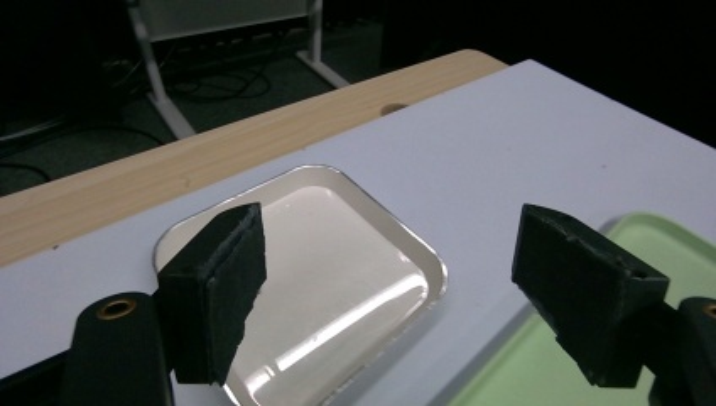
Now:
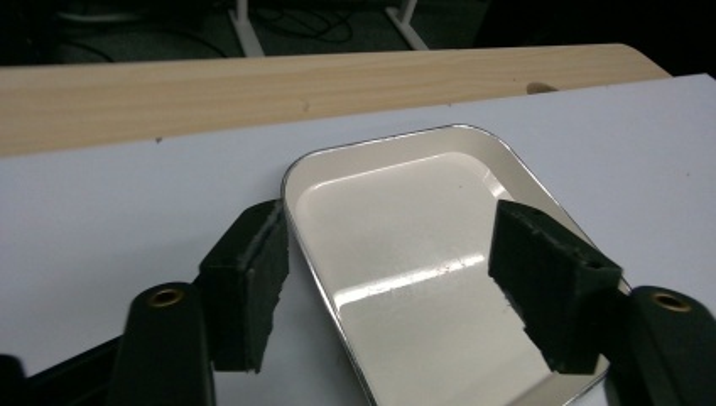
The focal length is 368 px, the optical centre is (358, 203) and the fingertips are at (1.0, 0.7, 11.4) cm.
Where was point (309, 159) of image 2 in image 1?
[174, 231]
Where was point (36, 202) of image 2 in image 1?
out of view
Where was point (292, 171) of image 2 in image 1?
[160, 246]
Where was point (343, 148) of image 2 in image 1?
[202, 213]
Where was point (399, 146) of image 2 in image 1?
[251, 198]
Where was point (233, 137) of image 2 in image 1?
[119, 228]
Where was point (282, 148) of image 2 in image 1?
[158, 226]
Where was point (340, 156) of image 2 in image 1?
[199, 221]
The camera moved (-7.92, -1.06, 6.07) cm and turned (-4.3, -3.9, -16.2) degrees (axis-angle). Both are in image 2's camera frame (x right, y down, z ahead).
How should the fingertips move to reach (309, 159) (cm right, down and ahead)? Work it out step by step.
Same point in image 1: (174, 231)
Lens distortion: small
Without the rotation = (174, 231) rotated by (4.3, 3.9, 16.2) degrees = (207, 156)
Disparity in x = 207 - 309 = -102 px
Pixels from centre = 207 - 358 = -151 px
Depth = (focal length * move right - pixels from centre * move ahead) / disparity = (368 * (-7.92) - (-151) * 6.07) / (-102) = (-2914.56 - (-916.57)) / (-102) = -1997.99 / (-102) = 19.6 cm
Right of the camera = (x - centre x) * depth / focal length = (309 - 358) * 19.6 / 368 = -2.6 cm
Down from the camera = (y - centre y) * depth / focal length = (159 - 203) * 19.6 / 368 = -2.3 cm
Offset = (right, down, depth) - fingertips = (-2.6, -2.3, 19.6) - (1.0, 0.7, 11.4) = (-3.6, -3.0, 8.2) cm
Between the fingers? no
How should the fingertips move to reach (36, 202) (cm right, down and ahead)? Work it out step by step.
Same point in image 1: out of view, so can't triangulate
Depth: about 16.7 cm
Right of the camera: about -14.8 cm
Down from the camera: about -0.1 cm
Offset = (right, down, depth) - fingertips = (-14.8, -0.1, 16.7) - (1.0, 0.7, 11.4) = (-15.8, -0.8, 5.3) cm
Between the fingers? no
